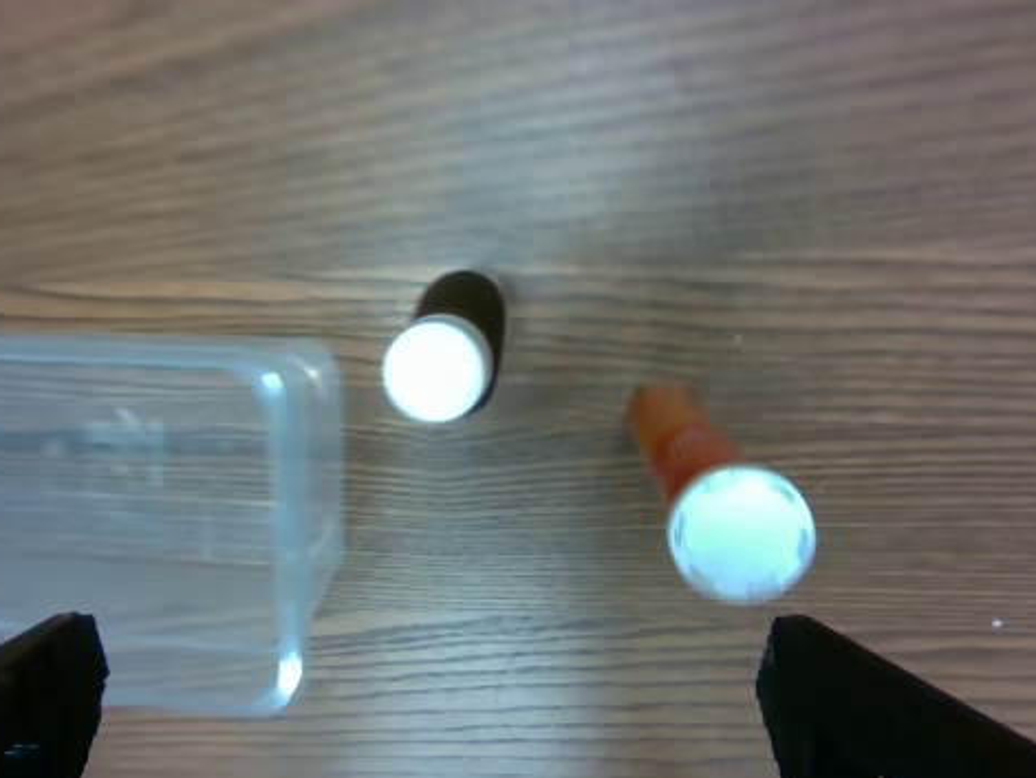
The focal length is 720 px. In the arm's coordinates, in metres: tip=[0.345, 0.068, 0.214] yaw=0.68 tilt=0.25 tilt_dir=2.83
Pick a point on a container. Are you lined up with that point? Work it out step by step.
Container: at (38, 477)
Going straight down, the gripper lands at: (497, 363)
Gap right in the image: about -0.233 m
Gap up in the image: about -0.067 m
Image right, in the arm's axes = (cos(yaw), sin(yaw)) = (cos(0.68), sin(0.68)) = (0.778, 0.629)
Image up, in the arm's axes = (-sin(yaw), cos(yaw)) = (-0.629, 0.778)
Move = gap right * image right + gap up * image up = -0.233 * (0.778, 0.629) + (-0.067) * (-0.629, 0.778) = (-0.139, -0.199) m
Goal = tip + move = (0.345, 0.068) + (-0.139, -0.199) = (0.206, -0.131) m
Distance to move = sqrt((-0.139)^2 + (-0.199)^2) = 0.243 m
Lined up (within 0.02 m)? 0.243 >= 0.02, so no
